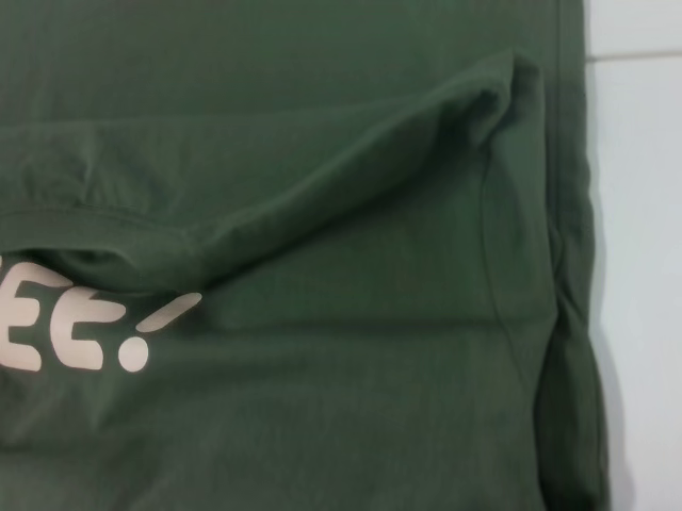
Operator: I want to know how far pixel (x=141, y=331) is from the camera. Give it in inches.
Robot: 10.3 inches, roughly.
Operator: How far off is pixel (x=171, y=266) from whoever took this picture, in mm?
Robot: 280 millimetres or so.
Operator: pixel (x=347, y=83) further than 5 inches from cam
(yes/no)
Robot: yes
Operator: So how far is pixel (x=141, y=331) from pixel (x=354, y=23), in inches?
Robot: Somewhere around 7.6 inches.
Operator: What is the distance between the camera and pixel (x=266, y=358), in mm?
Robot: Estimated at 258 millimetres.
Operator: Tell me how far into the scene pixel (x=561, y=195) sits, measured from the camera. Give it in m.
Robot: Estimated at 0.253 metres.
